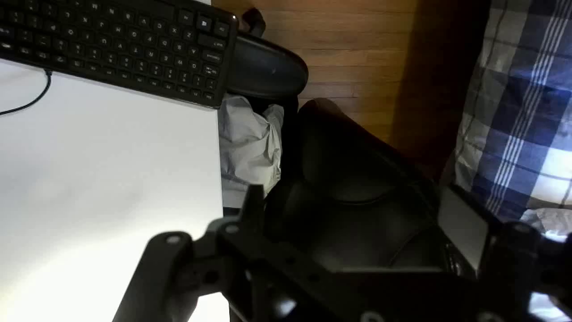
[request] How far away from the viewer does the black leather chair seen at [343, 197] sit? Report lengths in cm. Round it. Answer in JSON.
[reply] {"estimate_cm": 63}
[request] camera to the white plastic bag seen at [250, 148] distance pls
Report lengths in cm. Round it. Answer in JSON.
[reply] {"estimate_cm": 75}
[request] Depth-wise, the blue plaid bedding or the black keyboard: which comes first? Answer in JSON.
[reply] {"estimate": "black keyboard"}
